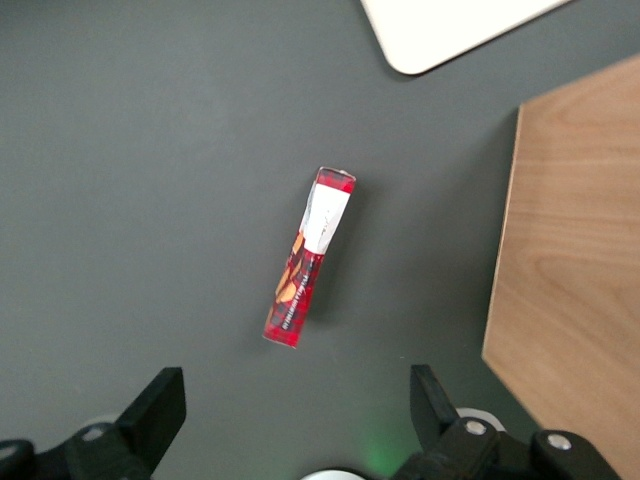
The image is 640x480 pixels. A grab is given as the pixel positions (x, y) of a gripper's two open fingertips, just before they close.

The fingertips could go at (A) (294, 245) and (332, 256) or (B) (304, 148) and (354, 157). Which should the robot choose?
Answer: A

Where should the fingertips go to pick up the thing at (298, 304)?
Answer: [[292, 251], [329, 264]]

